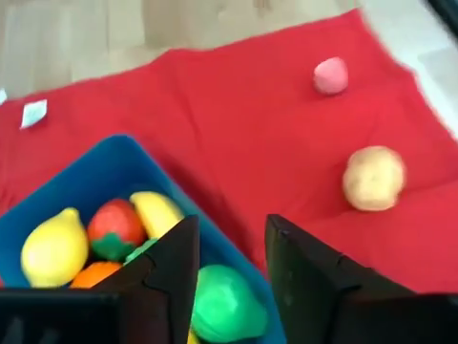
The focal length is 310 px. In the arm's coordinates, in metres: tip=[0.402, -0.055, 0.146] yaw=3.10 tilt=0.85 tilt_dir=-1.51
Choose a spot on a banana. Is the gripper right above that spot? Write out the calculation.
Banana: at (159, 214)
Spot straight below the gripper: (241, 281)
Offset right in the image: about -0.061 m
Offset up in the image: about 0.052 m
Image right, in the arm's axes = (cos(yaw), sin(yaw)) = (cos(3.10), sin(3.10)) = (-0.999, 0.042)
Image up, in the arm's axes = (-sin(yaw), cos(yaw)) = (-0.042, -0.999)
Move = offset right * image right + offset up * image up = -0.061 * (-0.999, 0.042) + 0.052 * (-0.042, -0.999) = (0.059, -0.055) m
Goal = tip + move = (0.402, -0.055) + (0.059, -0.055) = (0.461, -0.110) m
Length of the move = sqrt(0.059^2 + (-0.055)^2) = 0.081 m
Lined up (within 0.02 m)? 0.081 >= 0.02, so no
